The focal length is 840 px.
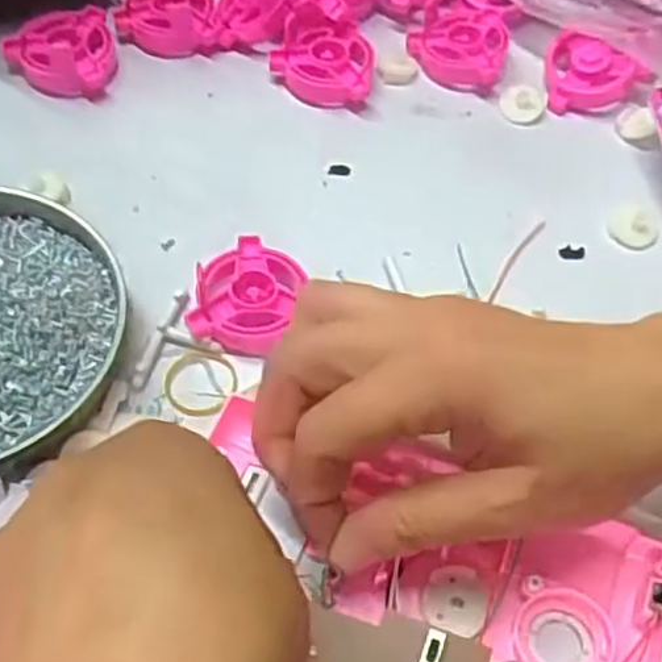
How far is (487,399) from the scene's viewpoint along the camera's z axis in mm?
225

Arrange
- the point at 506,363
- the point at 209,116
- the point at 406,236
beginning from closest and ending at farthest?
the point at 506,363, the point at 406,236, the point at 209,116

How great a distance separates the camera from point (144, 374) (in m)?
0.342

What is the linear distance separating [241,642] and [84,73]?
1.150 feet

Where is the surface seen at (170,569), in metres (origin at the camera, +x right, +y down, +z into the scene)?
(-0.032, 0.048, 0.166)

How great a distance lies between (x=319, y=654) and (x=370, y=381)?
0.285 ft

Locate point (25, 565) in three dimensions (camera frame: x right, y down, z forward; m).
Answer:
(-0.065, 0.050, 0.176)

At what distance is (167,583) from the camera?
6.44 inches

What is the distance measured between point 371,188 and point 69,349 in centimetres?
16.6

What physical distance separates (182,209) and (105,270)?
6.4 cm

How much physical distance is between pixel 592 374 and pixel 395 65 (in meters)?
0.281

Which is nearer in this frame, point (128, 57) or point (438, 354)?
point (438, 354)

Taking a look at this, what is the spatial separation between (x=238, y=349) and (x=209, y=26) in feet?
0.676

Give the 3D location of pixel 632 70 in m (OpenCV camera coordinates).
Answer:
(0.156, -0.135, 0.443)

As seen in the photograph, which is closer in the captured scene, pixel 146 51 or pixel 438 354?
pixel 438 354

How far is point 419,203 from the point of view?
0.413m

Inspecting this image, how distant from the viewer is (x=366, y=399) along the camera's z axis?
234 mm

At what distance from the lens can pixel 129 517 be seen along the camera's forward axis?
0.179 m

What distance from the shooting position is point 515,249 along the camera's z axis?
0.401 m

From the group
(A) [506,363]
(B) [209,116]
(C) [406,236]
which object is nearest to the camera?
(A) [506,363]

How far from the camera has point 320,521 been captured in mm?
249

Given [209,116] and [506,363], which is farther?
[209,116]

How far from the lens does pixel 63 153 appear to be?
418 mm
